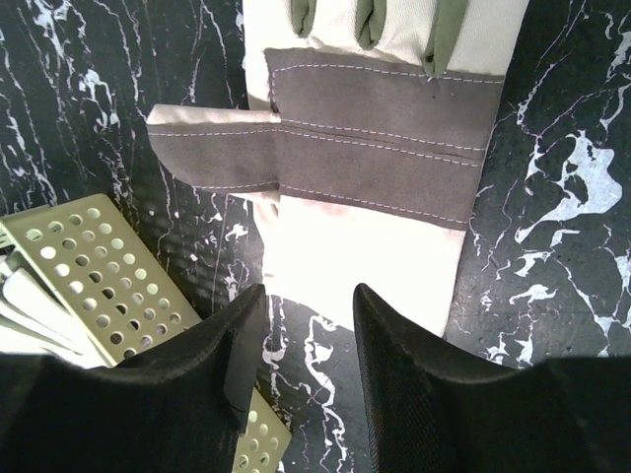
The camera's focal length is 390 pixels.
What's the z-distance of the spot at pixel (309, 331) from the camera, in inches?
approx. 11 inches
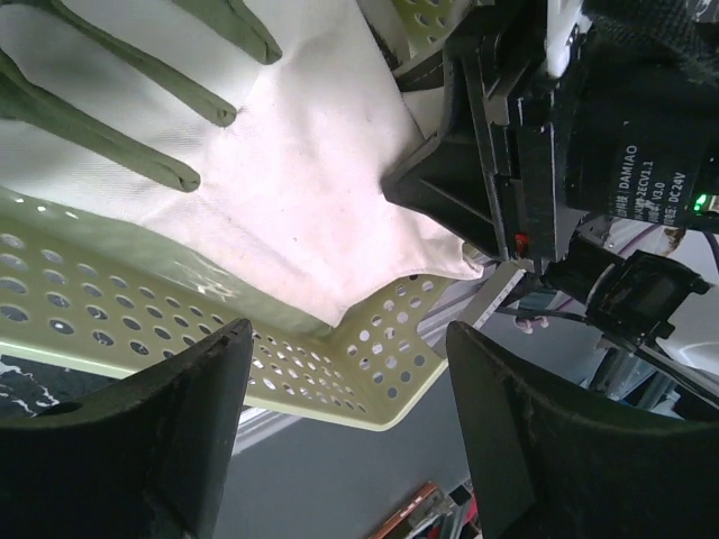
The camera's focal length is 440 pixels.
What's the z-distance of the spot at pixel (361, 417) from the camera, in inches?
approx. 11 inches
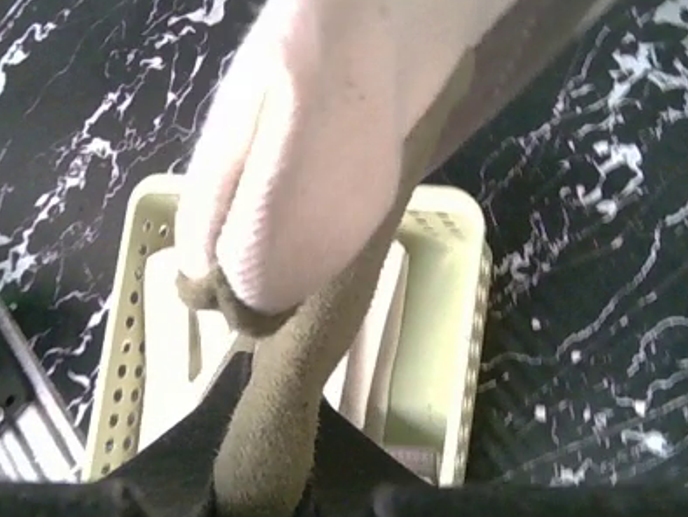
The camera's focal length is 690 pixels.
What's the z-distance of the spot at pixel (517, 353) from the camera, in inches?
approx. 15 inches
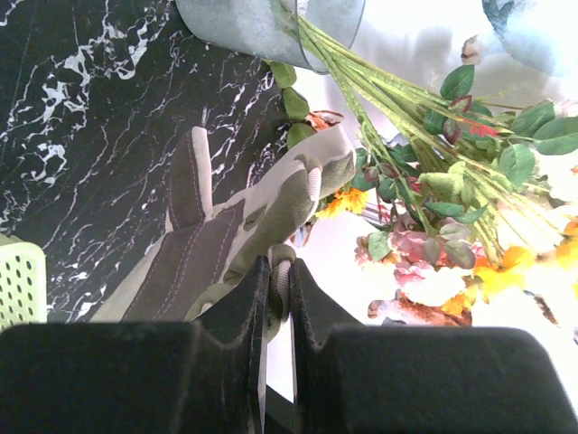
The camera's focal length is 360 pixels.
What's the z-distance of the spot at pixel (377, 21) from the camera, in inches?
approx. 18 inches
